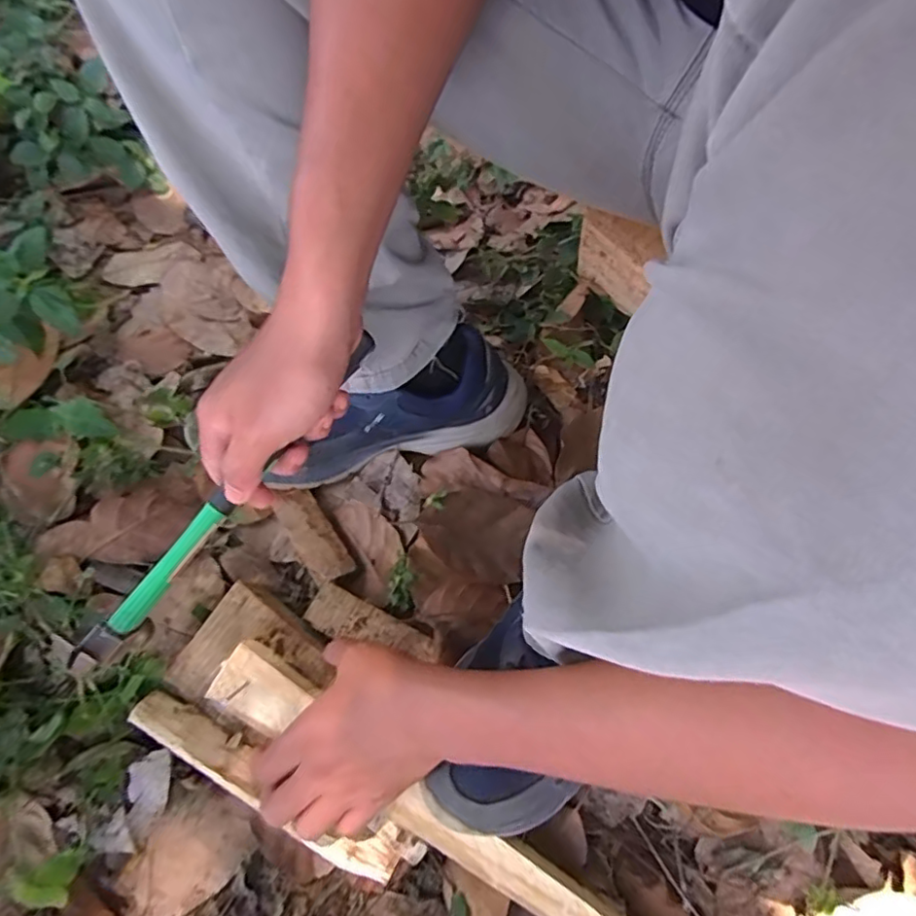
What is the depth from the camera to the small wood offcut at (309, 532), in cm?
50.7
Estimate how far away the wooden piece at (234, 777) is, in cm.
40.9
